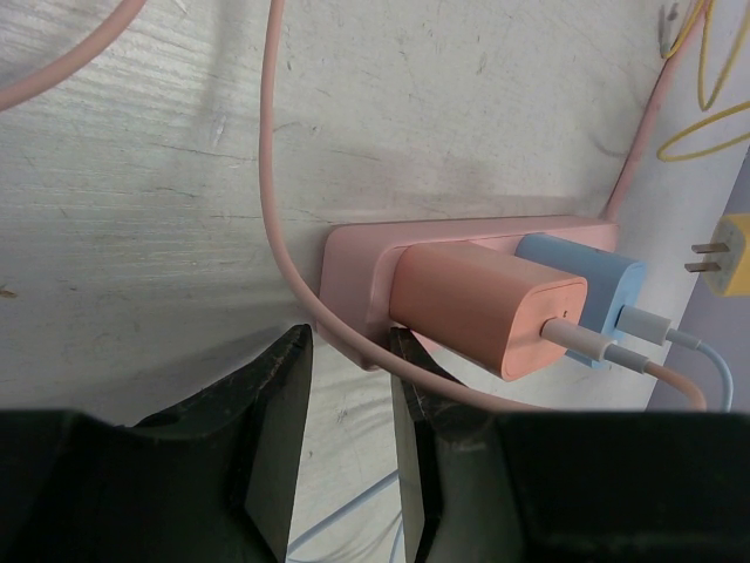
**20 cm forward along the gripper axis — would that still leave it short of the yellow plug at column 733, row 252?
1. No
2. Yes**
1. No

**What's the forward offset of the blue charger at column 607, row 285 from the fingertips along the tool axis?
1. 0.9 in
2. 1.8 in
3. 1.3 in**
1. 0.9 in

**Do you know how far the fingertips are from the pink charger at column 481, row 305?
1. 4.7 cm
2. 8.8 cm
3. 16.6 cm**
1. 4.7 cm

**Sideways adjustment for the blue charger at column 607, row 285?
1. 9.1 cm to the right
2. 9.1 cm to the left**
1. 9.1 cm to the right

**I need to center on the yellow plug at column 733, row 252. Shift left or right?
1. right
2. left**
1. right

